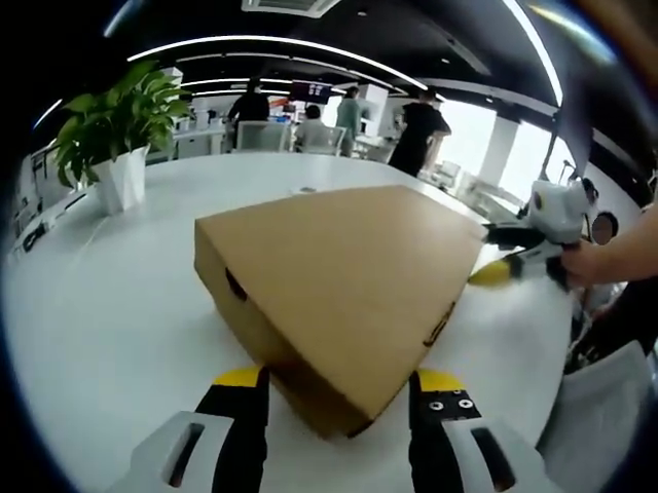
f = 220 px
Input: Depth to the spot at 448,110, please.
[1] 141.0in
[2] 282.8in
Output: [1] 141.0in
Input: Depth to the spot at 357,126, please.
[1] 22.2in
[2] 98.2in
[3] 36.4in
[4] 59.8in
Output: [2] 98.2in
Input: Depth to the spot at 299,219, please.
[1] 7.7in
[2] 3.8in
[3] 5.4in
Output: [3] 5.4in
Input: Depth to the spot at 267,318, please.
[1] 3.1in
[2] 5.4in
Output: [1] 3.1in
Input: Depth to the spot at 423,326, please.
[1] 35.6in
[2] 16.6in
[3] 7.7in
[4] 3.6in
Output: [4] 3.6in
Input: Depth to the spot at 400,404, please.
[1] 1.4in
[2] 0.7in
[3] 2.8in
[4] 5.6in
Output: [4] 5.6in
